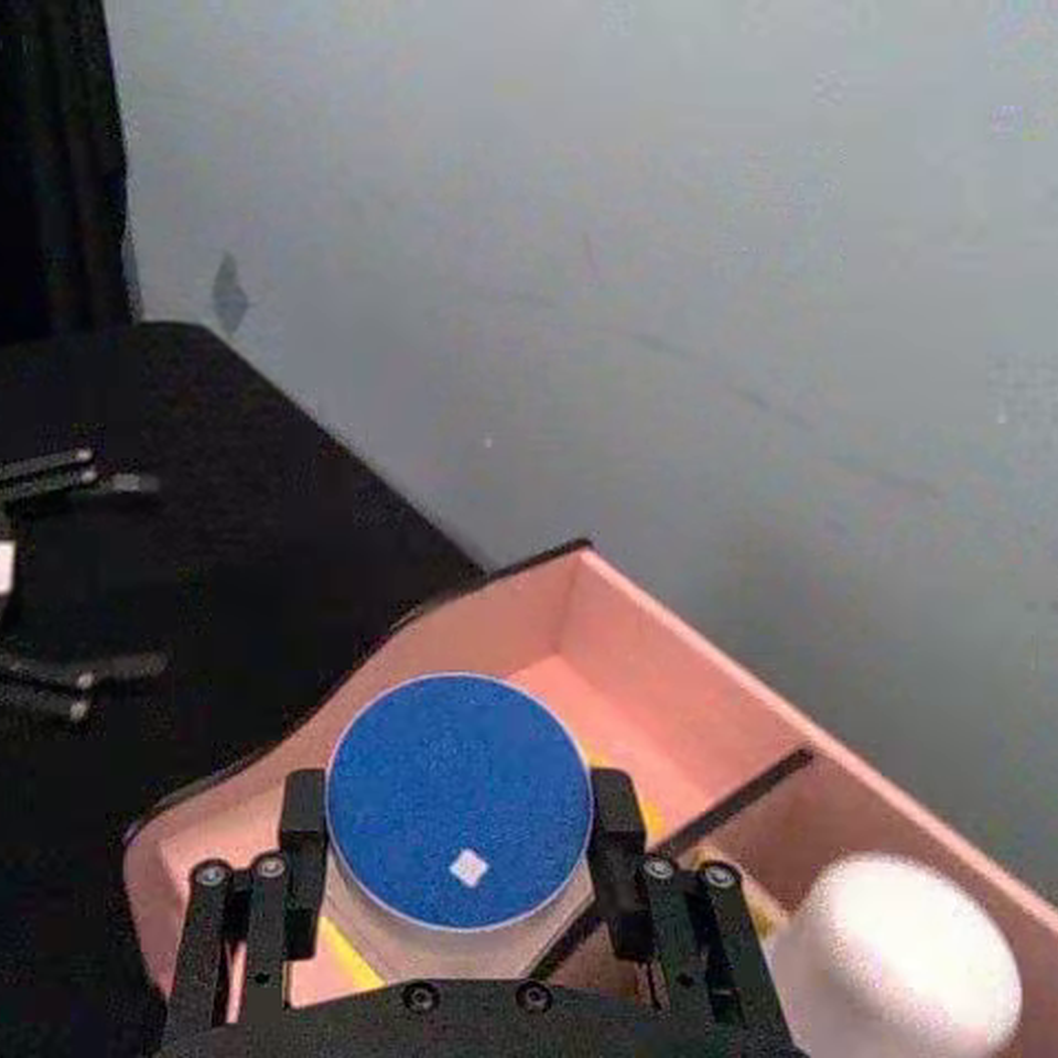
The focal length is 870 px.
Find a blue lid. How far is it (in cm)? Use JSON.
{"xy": [459, 805], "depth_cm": 15.2}
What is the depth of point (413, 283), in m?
0.519
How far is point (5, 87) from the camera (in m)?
0.756
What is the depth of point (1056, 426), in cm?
26.9
